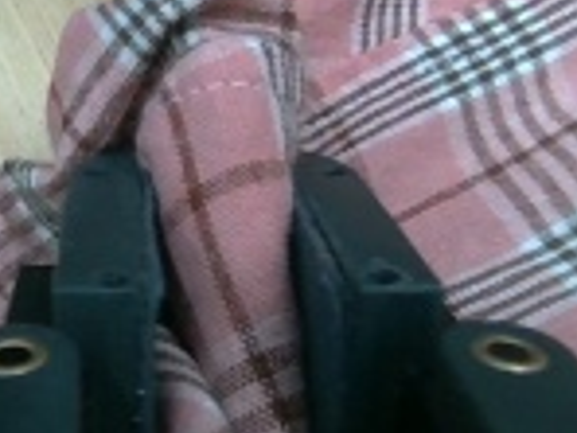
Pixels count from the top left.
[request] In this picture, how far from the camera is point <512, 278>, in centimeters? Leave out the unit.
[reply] 12.1
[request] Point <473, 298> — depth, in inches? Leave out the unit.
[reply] 4.7
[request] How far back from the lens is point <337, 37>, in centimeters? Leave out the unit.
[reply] 12.1
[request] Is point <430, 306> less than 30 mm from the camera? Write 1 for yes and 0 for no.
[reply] 0
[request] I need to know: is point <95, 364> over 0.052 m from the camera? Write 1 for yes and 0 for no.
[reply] 1
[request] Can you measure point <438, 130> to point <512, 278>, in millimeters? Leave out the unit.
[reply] 23
